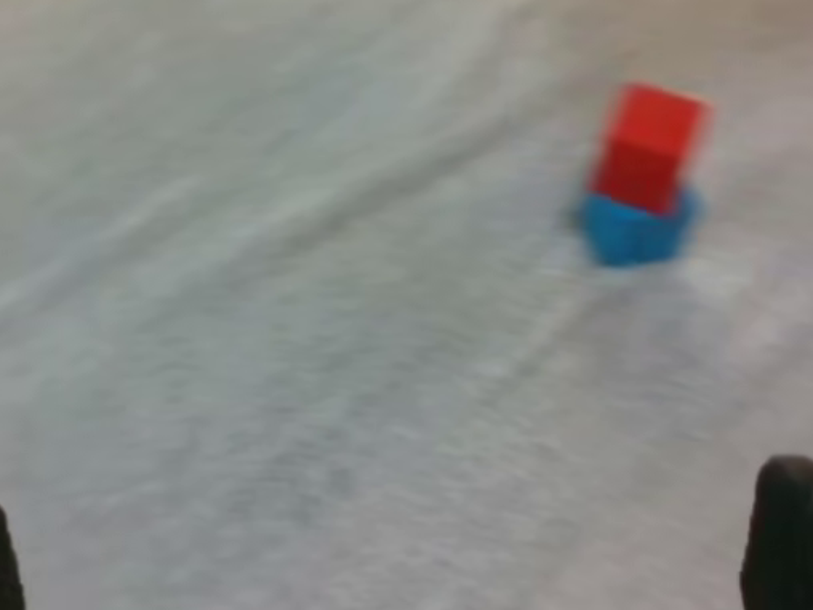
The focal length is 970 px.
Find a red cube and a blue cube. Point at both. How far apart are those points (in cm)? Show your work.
Red cube: pixel (658, 125), depth ≈ 45.1 cm
Blue cube: pixel (626, 237), depth ≈ 47.7 cm
Gap in the image plane ≈ 5.0 cm
Depth gap = 47.7 - 45.1 = 2.6 cm
Total distance = sqrt(gap in the image plane^2 + depth gap^2) = sqrt(5.0^2 + 2.6^2) = 5.6 cm
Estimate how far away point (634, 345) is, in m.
0.47
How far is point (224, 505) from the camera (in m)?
0.42
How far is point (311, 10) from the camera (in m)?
0.62
